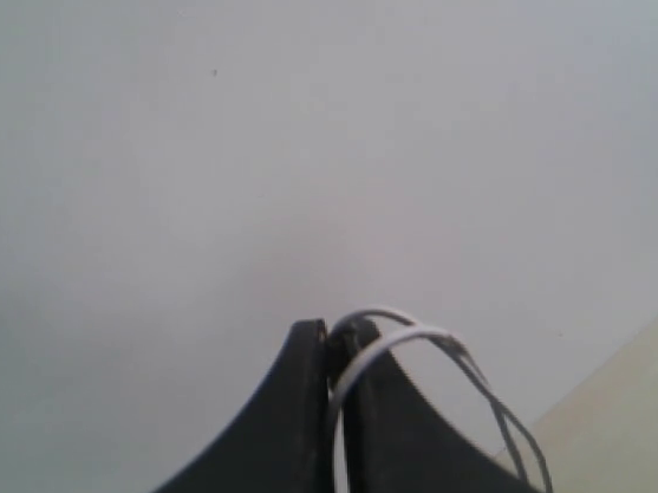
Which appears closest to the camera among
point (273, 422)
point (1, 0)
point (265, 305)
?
point (273, 422)

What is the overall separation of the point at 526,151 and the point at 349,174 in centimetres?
14.4

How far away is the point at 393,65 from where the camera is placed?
39.4cm

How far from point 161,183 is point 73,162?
5.0 centimetres

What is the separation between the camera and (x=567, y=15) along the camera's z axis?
17.02 inches

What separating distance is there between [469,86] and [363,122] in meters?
0.09

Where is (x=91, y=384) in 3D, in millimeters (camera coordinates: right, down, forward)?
(-143, 83, 360)

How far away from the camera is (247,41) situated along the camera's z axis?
14.18 inches

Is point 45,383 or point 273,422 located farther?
point 45,383

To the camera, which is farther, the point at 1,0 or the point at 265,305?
the point at 265,305

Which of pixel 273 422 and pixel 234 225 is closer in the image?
pixel 273 422

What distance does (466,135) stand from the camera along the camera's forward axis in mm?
419

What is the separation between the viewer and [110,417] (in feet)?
1.20

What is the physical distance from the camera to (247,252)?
378 mm

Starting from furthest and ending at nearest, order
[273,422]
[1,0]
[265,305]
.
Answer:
[265,305] → [1,0] → [273,422]

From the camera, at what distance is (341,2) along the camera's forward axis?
376mm

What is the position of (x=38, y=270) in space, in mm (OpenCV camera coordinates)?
(-169, 13, 342)

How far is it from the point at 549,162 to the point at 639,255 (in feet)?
0.39

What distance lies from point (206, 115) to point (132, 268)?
0.10 m

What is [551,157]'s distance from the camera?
445 millimetres

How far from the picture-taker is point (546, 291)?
0.46m

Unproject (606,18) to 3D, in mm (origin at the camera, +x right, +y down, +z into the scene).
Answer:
(214, -176, 443)

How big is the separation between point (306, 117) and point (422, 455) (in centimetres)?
32.7
